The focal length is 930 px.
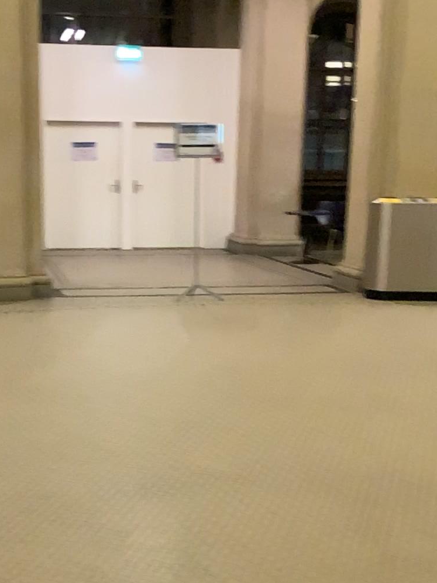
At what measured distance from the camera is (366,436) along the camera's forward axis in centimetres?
475

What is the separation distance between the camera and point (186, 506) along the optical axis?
3.70m

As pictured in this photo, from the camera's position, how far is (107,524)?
3.49m

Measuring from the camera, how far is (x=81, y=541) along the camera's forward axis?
3.31 metres
